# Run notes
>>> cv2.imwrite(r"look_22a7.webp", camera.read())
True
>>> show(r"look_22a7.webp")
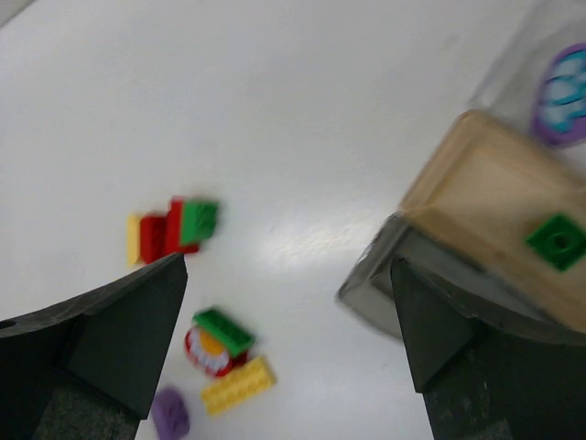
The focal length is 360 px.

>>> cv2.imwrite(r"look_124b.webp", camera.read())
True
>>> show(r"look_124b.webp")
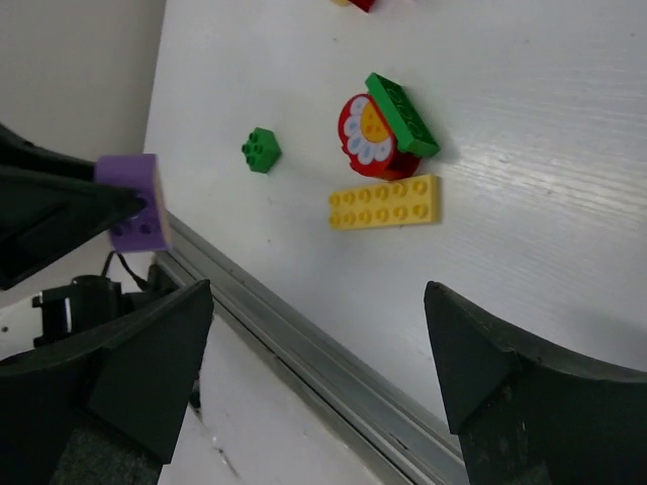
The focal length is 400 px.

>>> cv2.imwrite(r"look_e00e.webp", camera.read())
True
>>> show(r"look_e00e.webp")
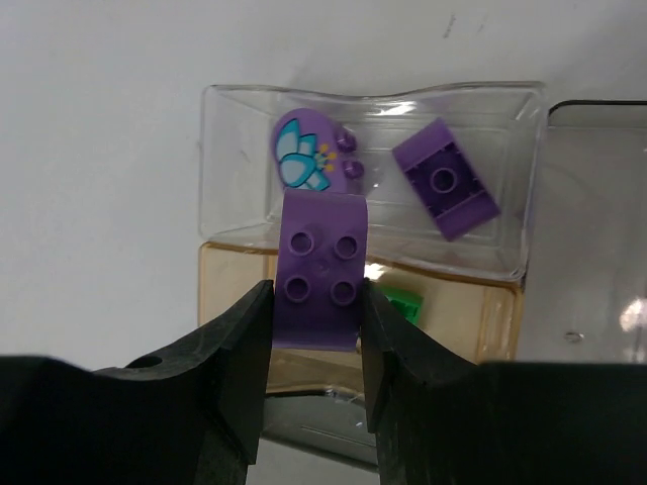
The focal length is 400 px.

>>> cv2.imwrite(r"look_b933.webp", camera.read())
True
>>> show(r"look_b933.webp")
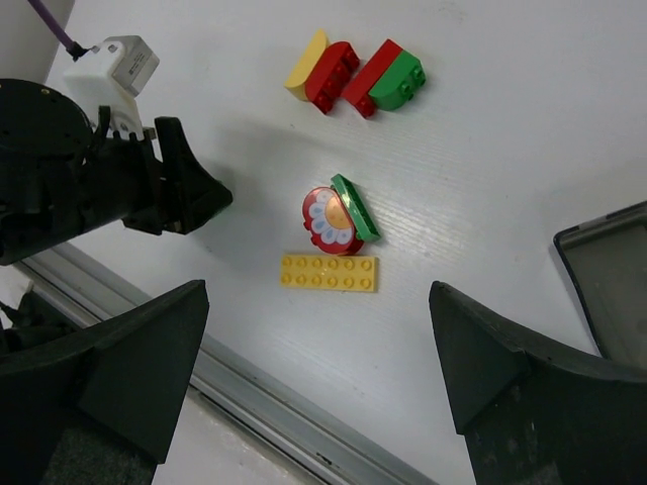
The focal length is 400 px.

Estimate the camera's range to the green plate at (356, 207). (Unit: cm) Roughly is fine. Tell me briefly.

Close to 34 cm.

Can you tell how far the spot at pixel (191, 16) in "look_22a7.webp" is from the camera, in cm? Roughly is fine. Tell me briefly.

It's 42 cm away.

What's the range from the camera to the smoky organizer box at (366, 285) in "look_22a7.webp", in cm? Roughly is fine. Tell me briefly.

Estimated at 32 cm.

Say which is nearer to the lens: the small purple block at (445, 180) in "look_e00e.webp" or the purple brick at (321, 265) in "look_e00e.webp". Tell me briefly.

The purple brick, it seems.

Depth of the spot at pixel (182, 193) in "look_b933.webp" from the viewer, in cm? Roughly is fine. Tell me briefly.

That's 34 cm.

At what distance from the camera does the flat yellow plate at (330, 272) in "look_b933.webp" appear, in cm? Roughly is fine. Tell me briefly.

Its depth is about 37 cm.

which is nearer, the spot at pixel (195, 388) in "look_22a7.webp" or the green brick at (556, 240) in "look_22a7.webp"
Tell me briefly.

The green brick at (556, 240) in "look_22a7.webp" is closest.

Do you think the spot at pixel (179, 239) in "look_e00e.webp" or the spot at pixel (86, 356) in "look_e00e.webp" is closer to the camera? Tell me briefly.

Should be the spot at pixel (179, 239) in "look_e00e.webp".

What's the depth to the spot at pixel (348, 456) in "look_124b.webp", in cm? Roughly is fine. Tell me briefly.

Estimated at 31 cm.

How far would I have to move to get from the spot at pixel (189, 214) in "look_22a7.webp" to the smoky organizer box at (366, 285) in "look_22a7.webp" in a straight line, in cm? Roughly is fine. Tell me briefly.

Estimated: 20 cm.

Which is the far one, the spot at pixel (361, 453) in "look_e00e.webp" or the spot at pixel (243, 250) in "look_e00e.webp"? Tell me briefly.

Looks like the spot at pixel (361, 453) in "look_e00e.webp".

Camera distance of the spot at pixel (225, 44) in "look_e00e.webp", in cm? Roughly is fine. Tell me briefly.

Approximately 27 cm.

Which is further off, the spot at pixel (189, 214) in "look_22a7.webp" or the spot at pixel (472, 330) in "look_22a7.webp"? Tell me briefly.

Farther: the spot at pixel (189, 214) in "look_22a7.webp"

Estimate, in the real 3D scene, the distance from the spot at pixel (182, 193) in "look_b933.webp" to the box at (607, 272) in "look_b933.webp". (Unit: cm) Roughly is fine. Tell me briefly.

The distance is about 34 cm.

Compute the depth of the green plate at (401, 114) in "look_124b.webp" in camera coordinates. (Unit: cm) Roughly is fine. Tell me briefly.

26 cm or so.

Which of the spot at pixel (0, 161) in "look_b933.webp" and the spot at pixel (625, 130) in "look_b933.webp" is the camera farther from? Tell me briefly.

the spot at pixel (625, 130) in "look_b933.webp"

